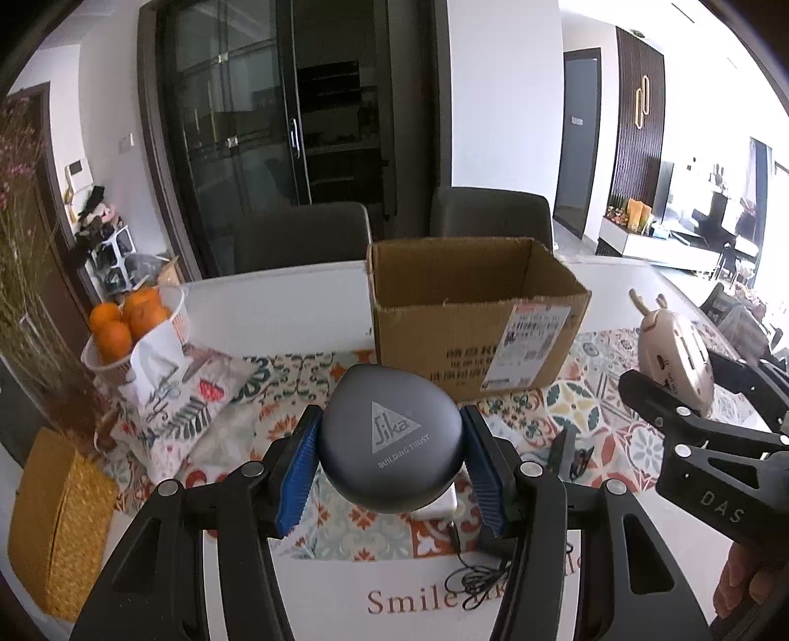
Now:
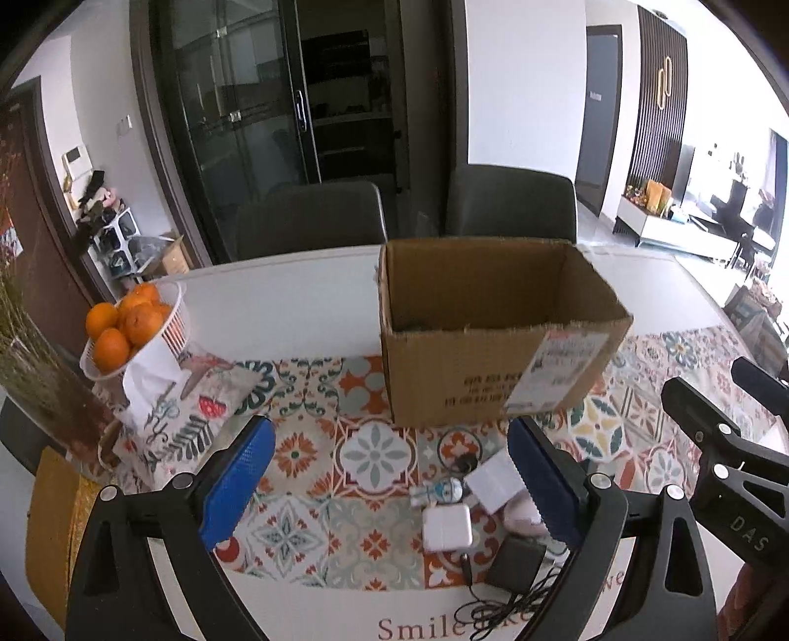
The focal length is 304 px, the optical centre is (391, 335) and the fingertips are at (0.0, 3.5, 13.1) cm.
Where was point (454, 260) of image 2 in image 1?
[433, 255]
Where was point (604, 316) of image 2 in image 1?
[564, 292]
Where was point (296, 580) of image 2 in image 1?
[285, 553]
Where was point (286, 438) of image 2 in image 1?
[279, 421]
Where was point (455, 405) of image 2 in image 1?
[440, 380]
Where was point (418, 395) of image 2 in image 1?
[403, 368]
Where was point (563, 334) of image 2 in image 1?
[529, 307]
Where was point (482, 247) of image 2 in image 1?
[456, 245]
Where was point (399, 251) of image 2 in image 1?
[383, 250]
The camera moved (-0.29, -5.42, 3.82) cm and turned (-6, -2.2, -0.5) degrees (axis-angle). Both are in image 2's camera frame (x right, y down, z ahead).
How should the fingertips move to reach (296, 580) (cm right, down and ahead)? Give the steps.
In image 1: (285, 553)
Lens distortion: too large to triangulate
Depth by eye ≈ 21.8 cm
Right of the camera ≈ -9.4 cm
Down from the camera ≈ 24.4 cm
From the fingertips = (right, down, depth) - fingertips = (-9.4, 24.4, 21.8) - (0.0, 3.5, 13.1) = (-9.4, 20.9, 8.7) cm
Between the fingers? no
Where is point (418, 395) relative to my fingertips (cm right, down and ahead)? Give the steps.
In image 1: (403, 368)
Lens distortion: small
With the camera's turn undone = (403, 368) rotated by (6, 2.2, 0.5) degrees = (414, 336)
Parallax in y = 336 - 395 = -59 px
Pixels from centre = 336 - 335 = 1 px
Depth = (focal length * move down - pixels from centre * move ahead) / parallax = (304 * (-5.42) - 1 * 3.82) / (-59) = (-1647.68 - 3.82) / (-59) = -1651.5 / (-59) = 28.0 cm
Right of the camera = (x - centre x) * depth / focal length = (418 - 391) * 28.0 / 304 = 2.5 cm
Down from the camera = (y - centre y) * depth / focal length = (395 - 335) * 28.0 / 304 = 5.5 cm
From the fingertips = (right, down, depth) - fingertips = (2.5, 5.5, 28.0) - (0.0, 3.5, 13.1) = (2.5, 2.0, 14.9) cm
Between the fingers? no
